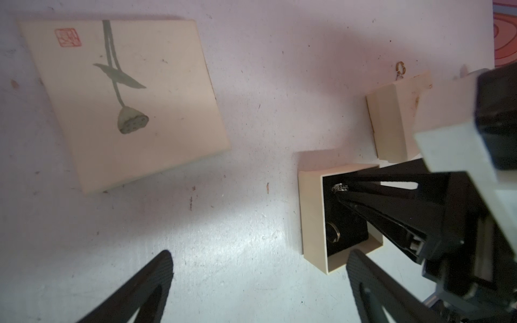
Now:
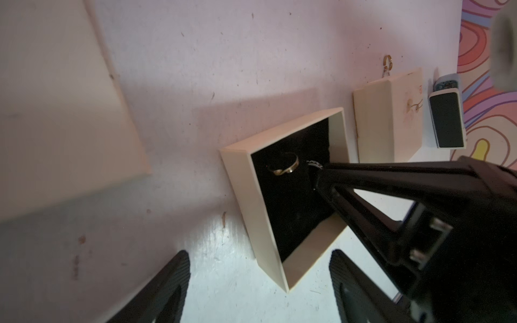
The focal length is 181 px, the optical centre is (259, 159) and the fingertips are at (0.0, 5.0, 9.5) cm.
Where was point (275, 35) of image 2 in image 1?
[298, 62]
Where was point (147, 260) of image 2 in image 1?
[223, 207]
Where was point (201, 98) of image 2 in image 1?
[252, 108]
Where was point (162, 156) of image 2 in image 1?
[231, 143]
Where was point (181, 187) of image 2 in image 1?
[241, 163]
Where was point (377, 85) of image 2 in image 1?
[384, 89]
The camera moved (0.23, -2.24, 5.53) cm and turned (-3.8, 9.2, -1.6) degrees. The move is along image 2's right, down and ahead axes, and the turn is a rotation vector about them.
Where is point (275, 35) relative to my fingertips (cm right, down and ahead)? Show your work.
In image 1: (298, 62)
Lens distortion: small, but non-square pixels can throw off triangulation
Estimated depth ≈ 12.6 cm
Right of the camera ≈ 1.1 cm
Down from the camera ≈ -8.1 cm
Offset = (right, down, depth) - fingertips = (1.1, -8.1, 12.6) - (0.0, 5.0, 9.5) = (1.1, -13.1, 3.1) cm
Would closing now pinch that exact spot? no
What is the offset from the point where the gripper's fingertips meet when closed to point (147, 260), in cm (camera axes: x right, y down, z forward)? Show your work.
In image 1: (223, 207)
Lens distortion: small
Corrected for the turn = (223, 207) rotated by (3.8, -9.2, 1.6) degrees = (191, 195)
Shift in y = 195 - 260 = -65 px
Pixels from centre = 195 - 159 = 36 px
Depth = (focal length × move down - pixels from centre × move ahead) / shift = (181 × (-2.24) - 36 × 5.53) / (-65) = (-405.44 - 199.08) / (-65) = -604.52 / (-65) = 9.3 cm
Right of the camera ≈ -5.7 cm
Down from the camera ≈ 4.9 cm
Offset = (right, down, depth) - fingertips = (-5.7, 4.9, 9.3) - (0.0, 5.0, 9.5) = (-5.7, -0.1, -0.2) cm
Would closing now pinch that exact spot? no
